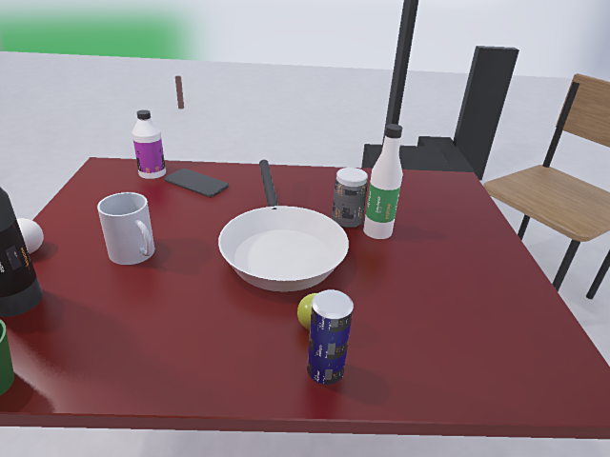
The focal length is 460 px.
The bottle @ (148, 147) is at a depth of 42.5in.
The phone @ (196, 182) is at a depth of 43.3in.
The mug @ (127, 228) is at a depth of 31.5in.
